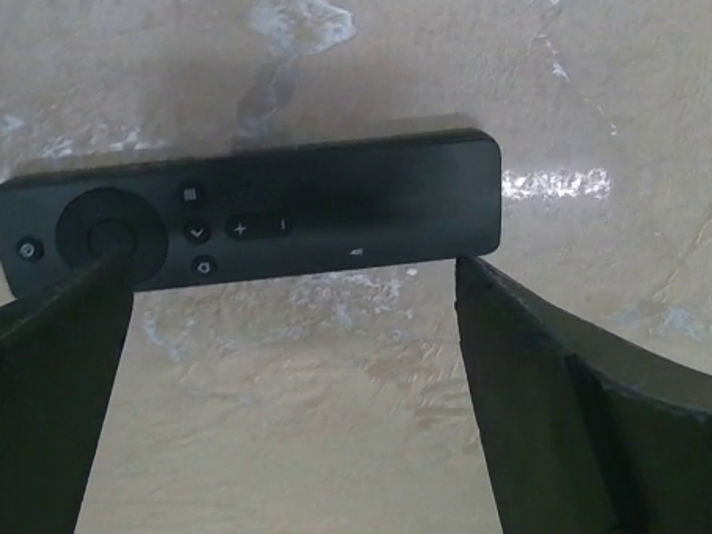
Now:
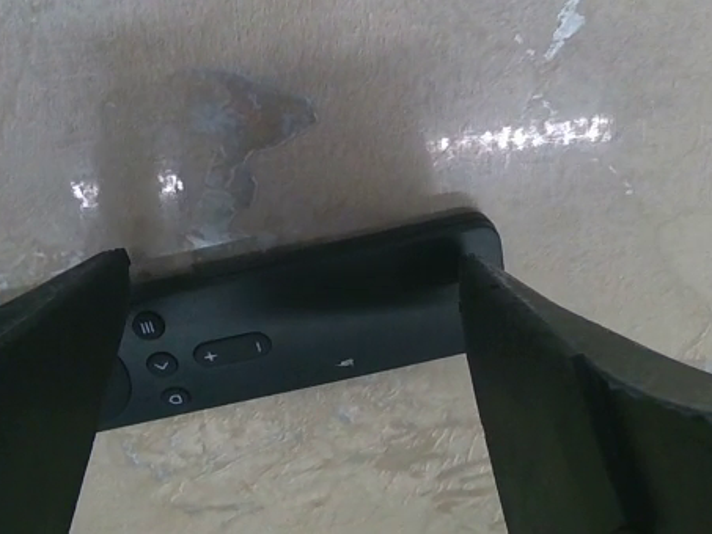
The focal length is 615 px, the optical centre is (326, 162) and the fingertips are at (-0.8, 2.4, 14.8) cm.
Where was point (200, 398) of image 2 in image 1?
[225, 270]
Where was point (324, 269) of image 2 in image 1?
[347, 161]
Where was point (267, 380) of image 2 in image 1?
[286, 261]
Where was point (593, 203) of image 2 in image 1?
[582, 139]
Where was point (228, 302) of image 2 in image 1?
[260, 181]
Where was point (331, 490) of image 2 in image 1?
[325, 391]
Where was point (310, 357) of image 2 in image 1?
[325, 242]
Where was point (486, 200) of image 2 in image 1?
[491, 124]
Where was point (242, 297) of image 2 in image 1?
[274, 177]
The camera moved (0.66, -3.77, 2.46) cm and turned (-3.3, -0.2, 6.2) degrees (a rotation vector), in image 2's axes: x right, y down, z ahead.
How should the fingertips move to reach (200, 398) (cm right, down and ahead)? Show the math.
In image 1: (225, 270)
Lens distortion: small
Without the rotation = (225, 270) rotated by (3.3, 0.2, -6.2) degrees = (238, 244)
Shift in y = 244 - 398 = -154 px
Pixels from centre = 244 - 162 = 82 px
Depth = (focal length * move down - pixels from centre * move ahead) / shift = (615 * (-3.77) - 82 * 2.46) / (-154) = (-2318.55 - 201.72) / (-154) = -2520.27 / (-154) = 16.4 cm
Right of the camera = (x - centre x) * depth / focal length = (200 - 326) * 16.4 / 615 = -3.4 cm
Down from the camera = (y - centre y) * depth / focal length = (398 - 162) * 16.4 / 615 = 6.3 cm
Offset = (right, down, depth) - fingertips = (-3.4, 6.3, 16.4) - (-0.8, 2.4, 14.8) = (-2.6, 3.9, 1.6) cm
Is that point where the fingertips would close? no
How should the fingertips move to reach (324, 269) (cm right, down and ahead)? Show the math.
In image 1: (347, 161)
Lens distortion: small
Without the rotation = (347, 161) rotated by (3.3, 0.2, -6.2) degrees = (347, 123)
Shift in y = 123 - 269 = -146 px
Pixels from centre = 123 - 162 = -39 px
Depth = (focal length * move down - pixels from centre * move ahead) / shift = (615 * (-3.77) - (-39) * 2.46) / (-146) = (-2318.55 - (-95.94)) / (-146) = -2222.61 / (-146) = 15.2 cm
Right of the camera = (x - centre x) * depth / focal length = (324 - 326) * 15.2 / 615 = 0.0 cm
Down from the camera = (y - centre y) * depth / focal length = (269 - 162) * 15.2 / 615 = 2.6 cm
Offset = (right, down, depth) - fingertips = (0.0, 2.6, 15.2) - (-0.8, 2.4, 14.8) = (0.8, 0.2, 0.4) cm
Is that point where the fingertips would close? yes
